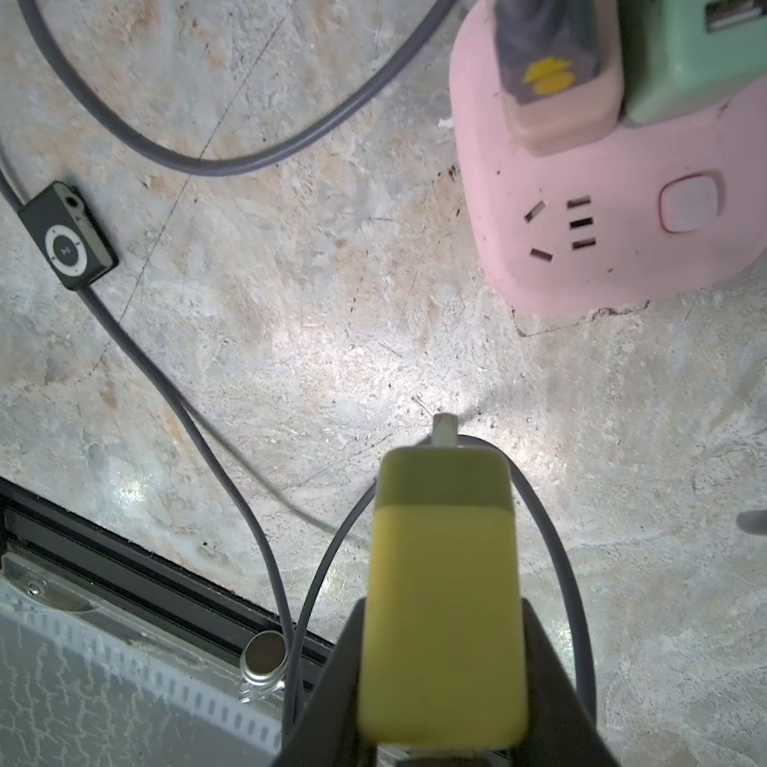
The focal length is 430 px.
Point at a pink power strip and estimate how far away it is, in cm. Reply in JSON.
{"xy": [636, 216], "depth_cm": 14.2}
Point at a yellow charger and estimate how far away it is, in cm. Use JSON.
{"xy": [440, 680], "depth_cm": 6.3}
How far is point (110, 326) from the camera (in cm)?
23.3
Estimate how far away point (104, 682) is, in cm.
33.6
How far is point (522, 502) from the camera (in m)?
0.22
